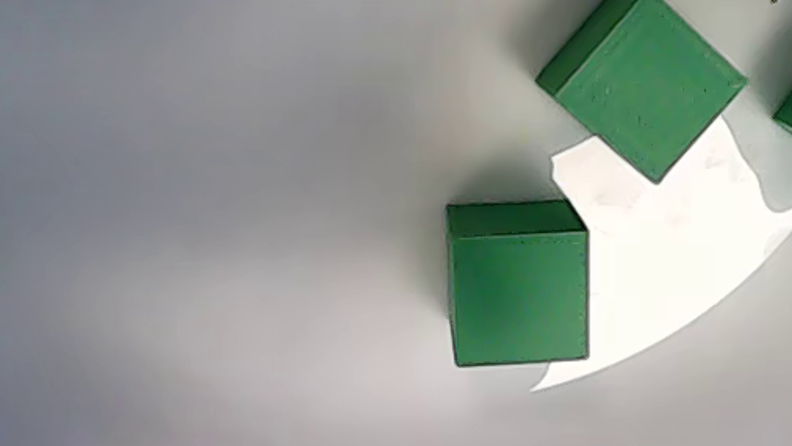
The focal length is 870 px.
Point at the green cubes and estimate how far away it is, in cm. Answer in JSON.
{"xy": [518, 280], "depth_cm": 13.2}
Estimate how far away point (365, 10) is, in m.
0.138
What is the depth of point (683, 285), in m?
0.158
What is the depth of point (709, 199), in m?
0.155
